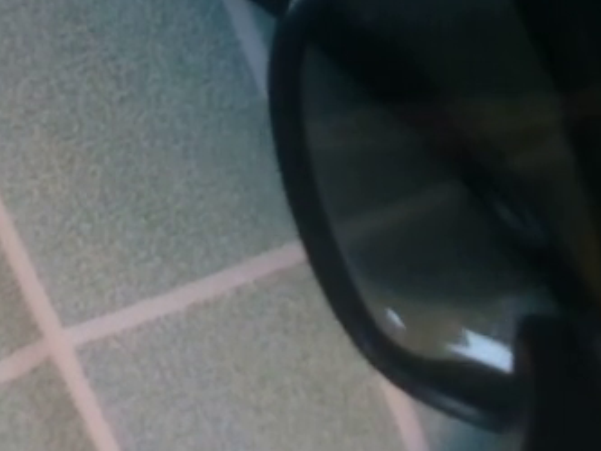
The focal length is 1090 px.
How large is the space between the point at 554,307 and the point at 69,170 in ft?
0.231

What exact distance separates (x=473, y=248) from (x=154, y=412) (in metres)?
0.054

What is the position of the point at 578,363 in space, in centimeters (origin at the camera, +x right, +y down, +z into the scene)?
(2.4, 1.2, 9.5)

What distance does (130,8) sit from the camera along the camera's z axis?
15.2cm

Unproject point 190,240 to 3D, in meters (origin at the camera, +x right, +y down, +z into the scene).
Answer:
(-0.016, 0.002, 0.158)

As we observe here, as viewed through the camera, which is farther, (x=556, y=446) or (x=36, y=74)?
(x=36, y=74)

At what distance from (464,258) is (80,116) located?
2.25 inches

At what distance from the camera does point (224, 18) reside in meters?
0.152

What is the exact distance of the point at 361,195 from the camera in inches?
5.75

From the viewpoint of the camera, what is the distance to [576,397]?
0.276 feet

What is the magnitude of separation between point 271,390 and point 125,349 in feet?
0.073

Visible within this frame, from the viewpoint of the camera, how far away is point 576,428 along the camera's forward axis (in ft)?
0.248

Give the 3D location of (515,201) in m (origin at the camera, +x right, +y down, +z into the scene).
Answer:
(0.029, -0.003, 0.146)

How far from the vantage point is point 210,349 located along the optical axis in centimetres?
16.1

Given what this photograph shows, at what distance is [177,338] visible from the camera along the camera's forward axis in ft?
0.527

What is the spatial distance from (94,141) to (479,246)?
5.6 centimetres

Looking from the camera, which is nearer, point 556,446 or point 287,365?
point 556,446

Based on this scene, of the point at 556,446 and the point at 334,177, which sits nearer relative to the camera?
the point at 556,446

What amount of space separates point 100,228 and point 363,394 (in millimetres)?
46

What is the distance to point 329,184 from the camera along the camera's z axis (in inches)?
5.74

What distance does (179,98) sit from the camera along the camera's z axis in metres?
0.154
